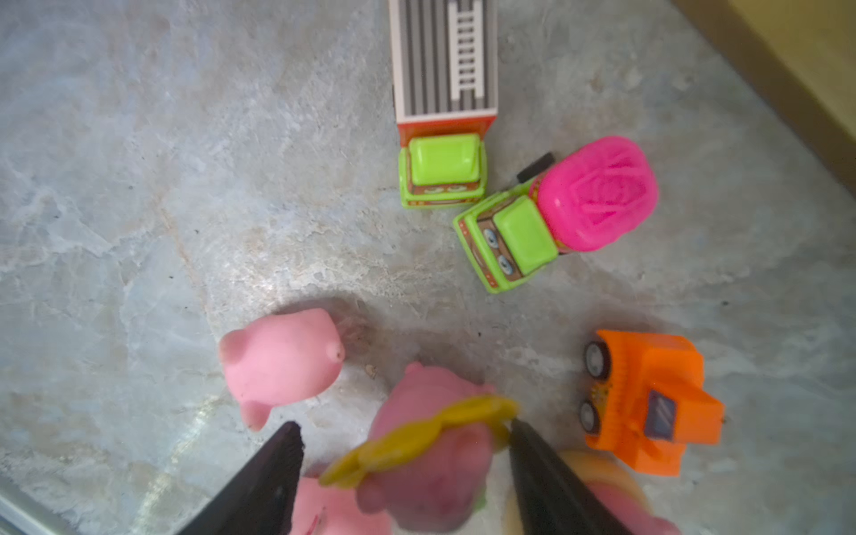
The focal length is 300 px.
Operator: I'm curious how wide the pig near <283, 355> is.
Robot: Roughly 4.0 centimeters
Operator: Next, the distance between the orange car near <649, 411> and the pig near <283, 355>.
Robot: Roughly 11.8 centimeters
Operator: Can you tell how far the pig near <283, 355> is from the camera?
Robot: Roughly 10.1 centimeters
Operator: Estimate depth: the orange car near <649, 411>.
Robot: Roughly 9.4 centimeters
